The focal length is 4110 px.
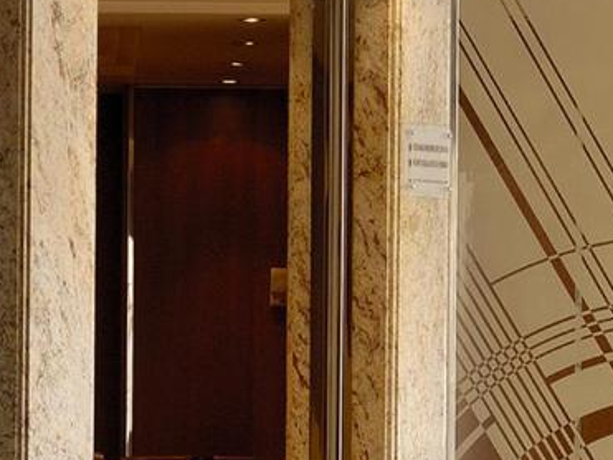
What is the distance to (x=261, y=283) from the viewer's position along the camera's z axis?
2395cm

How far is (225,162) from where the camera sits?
78.3 ft

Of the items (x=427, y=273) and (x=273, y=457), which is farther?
(x=273, y=457)

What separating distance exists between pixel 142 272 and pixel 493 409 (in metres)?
10.1

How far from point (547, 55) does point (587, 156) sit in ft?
1.21

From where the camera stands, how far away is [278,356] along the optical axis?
23.8 m

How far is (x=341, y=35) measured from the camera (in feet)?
45.6

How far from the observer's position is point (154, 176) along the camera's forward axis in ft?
78.1

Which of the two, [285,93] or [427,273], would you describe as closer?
[427,273]

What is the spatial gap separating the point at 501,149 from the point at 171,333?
33.1 feet

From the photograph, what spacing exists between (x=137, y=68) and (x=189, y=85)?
83cm

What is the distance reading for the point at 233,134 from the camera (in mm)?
23880

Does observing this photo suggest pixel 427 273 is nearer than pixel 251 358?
Yes

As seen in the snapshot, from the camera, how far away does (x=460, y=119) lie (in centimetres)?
1389

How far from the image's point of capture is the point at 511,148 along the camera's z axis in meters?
13.9

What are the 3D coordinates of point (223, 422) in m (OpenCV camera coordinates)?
(-0.48, 1.12, 23.80)

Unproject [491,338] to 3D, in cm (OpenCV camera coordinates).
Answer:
(63, 37, 1390)

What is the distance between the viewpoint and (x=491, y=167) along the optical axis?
13910 mm

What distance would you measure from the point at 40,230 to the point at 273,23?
840 cm

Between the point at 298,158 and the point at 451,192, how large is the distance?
1.85 ft

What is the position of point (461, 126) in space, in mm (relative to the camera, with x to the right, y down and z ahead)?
(524, -349, 13887)
